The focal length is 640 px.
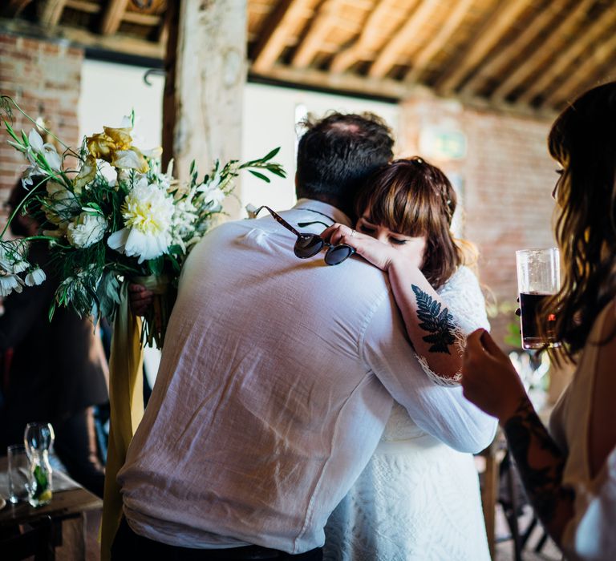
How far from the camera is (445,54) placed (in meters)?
6.52

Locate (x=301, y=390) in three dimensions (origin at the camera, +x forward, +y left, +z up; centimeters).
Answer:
(116, 1, -20)

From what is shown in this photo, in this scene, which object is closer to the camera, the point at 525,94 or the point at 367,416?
the point at 367,416

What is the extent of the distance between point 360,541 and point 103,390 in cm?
190

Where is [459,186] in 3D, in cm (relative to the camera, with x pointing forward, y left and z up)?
(689, -164, 102)

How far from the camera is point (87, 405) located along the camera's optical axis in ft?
9.59

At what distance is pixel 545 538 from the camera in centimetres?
404

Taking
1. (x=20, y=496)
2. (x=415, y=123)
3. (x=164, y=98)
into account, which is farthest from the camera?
(x=415, y=123)

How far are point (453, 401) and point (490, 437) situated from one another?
0.14 metres

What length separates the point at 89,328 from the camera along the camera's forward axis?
3.02 meters

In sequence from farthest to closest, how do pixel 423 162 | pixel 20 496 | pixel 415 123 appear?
pixel 415 123, pixel 20 496, pixel 423 162

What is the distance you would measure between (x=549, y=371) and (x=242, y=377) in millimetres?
3898

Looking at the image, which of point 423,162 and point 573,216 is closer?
point 573,216

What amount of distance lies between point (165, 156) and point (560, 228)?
1784mm

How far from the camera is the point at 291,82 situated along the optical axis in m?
5.87

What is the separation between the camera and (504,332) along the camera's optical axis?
23.2 feet

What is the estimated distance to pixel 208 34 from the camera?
7.86 ft

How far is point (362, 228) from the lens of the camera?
1464 mm

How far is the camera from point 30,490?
2008mm

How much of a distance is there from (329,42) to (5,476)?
474 centimetres

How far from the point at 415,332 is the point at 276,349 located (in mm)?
257

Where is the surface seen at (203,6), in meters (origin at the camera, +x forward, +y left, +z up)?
(2.40, 0.40, 1.03)

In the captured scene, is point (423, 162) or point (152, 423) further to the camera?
point (423, 162)
